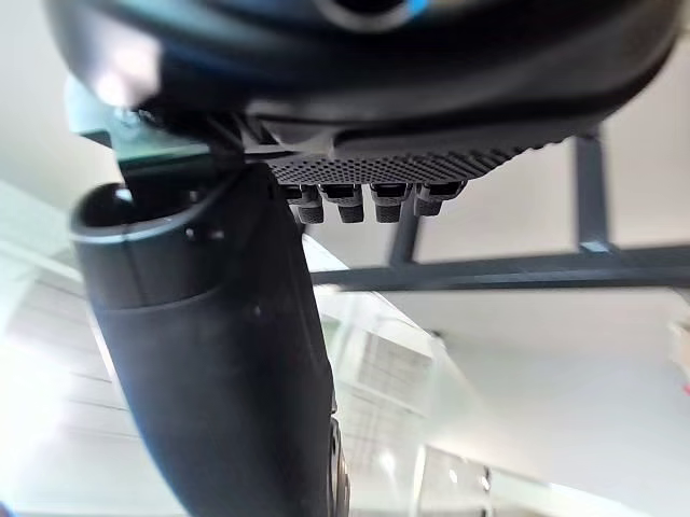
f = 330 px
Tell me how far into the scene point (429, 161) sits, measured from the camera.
7.1 cm
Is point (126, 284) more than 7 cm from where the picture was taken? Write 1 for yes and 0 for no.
0
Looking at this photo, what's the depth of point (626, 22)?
4.3 cm
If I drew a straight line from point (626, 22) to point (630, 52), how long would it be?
0.5 cm
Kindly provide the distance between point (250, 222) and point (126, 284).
2.0 cm
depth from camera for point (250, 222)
5.4 cm
